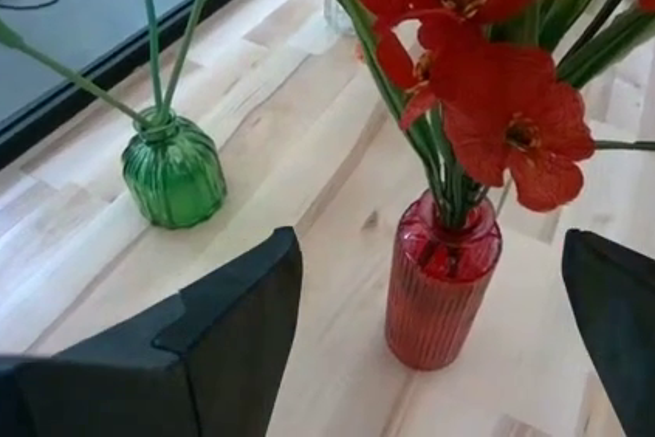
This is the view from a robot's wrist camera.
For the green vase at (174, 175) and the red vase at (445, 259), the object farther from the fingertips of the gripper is the green vase.
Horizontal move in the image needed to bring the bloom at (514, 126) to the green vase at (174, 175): left.
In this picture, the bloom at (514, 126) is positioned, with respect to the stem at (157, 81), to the right.
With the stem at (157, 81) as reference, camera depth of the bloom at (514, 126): closer.
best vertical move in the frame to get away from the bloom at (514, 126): down
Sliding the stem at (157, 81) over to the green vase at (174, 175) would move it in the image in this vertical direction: down.
